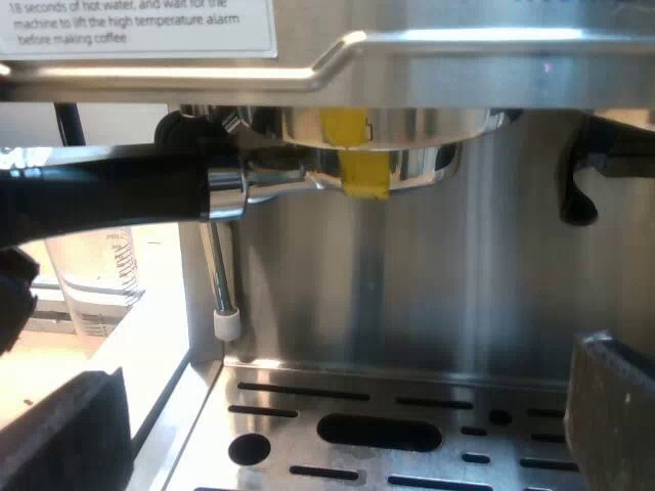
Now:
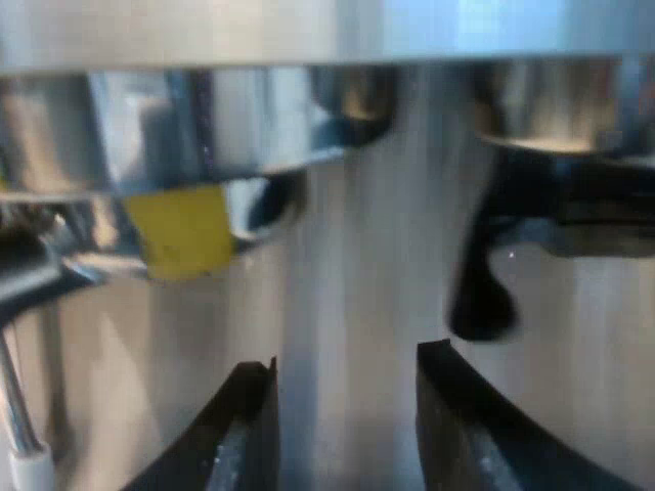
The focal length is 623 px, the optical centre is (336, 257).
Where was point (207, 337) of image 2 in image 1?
[357, 231]
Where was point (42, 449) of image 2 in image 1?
[234, 311]
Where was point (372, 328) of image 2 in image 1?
[475, 226]
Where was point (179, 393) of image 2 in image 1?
[333, 270]
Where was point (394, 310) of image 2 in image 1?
[492, 213]
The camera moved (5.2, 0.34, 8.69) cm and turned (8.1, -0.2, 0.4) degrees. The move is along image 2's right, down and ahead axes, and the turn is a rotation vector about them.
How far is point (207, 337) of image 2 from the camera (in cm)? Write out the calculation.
In image 1: (357, 231)
Lens distortion: small
Without the rotation = (357, 231) rotated by (-8.1, 0.2, -0.4) degrees = (359, 319)
Parallax in x = 359 - 207 = 152 px
Pixels from centre = 359 - 336 = 23 px
Depth = (focal length · move right - pixels from centre · move ahead) / parallax = (623 · 5.2 - 23 · 8.69) / 152 = (3239.6 - 199.87) / 152 = 3039.73 / 152 = 20.0 cm
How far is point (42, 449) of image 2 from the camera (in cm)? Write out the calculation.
In image 1: (234, 311)
Lens distortion: small
Without the rotation = (234, 311) rotated by (-8.1, 0.2, -0.4) degrees = (235, 402)
Parallax in x = 235 - 42 = 193 px
Pixels from centre = 235 - 336 = -101 px
Depth = (focal length · move right - pixels from centre · move ahead) / parallax = (623 · 5.2 - (-101) · 8.69) / 193 = (3239.6 - (-877.69)) / 193 = 4117.29 / 193 = 21.3 cm
